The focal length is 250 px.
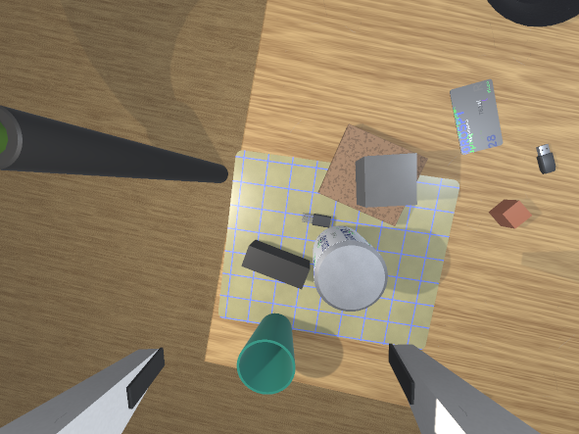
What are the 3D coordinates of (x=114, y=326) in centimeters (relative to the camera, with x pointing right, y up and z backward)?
(-91.7, -57.6, -136.2)

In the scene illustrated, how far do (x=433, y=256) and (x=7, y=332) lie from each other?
6.885ft

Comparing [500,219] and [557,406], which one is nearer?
[500,219]

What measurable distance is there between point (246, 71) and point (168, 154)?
0.671m

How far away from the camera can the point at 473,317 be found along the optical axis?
353 millimetres

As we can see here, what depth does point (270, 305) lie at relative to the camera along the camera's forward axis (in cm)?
37.5

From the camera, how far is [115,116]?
123.7 cm

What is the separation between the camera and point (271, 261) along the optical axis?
12.88 inches

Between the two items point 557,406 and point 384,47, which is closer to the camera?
point 384,47

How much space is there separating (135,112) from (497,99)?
1.391 meters

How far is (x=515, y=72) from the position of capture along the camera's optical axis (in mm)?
314

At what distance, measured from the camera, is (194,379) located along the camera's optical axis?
53.45 inches

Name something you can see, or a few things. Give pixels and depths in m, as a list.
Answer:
- plug [316, 219]: 0.344 m
- can [348, 269]: 0.248 m
- cube [387, 180]: 0.265 m
- box [346, 170]: 0.321 m
- cup [266, 358]: 0.349 m
- block [276, 264]: 0.327 m

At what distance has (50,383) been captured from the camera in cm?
143.1

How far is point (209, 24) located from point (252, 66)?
0.263 meters

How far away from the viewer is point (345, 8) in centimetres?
32.3

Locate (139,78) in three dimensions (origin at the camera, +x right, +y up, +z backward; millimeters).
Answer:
(-698, 643, -1208)
